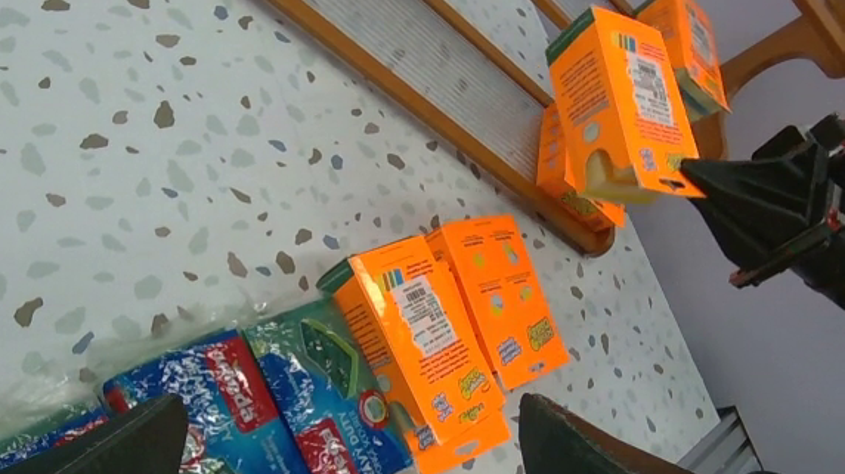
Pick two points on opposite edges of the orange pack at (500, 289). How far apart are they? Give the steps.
Actual span ≈ 15.2 cm
Edge pixels: (466, 220), (542, 373)
Apparent span = sqrt((542 - 466)^2 + (373 - 220)^2) = 171 px
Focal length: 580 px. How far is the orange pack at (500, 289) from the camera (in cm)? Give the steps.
Distance = focal length * actual span / apparent span = 580 * 15.2 / 171 = 51.6 cm
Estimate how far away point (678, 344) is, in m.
0.766
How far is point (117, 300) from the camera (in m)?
0.357
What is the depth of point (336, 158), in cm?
50.6
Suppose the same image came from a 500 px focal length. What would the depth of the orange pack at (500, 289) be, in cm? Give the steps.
Distance = focal length * actual span / apparent span = 500 * 15.2 / 171 = 44.4 cm
